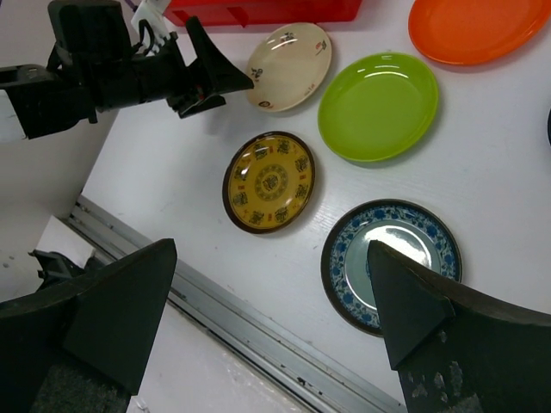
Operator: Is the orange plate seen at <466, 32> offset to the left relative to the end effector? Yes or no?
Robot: no
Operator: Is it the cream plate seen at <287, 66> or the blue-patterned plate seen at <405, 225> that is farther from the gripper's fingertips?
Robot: the cream plate
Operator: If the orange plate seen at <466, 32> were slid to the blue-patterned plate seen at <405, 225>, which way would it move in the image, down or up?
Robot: down
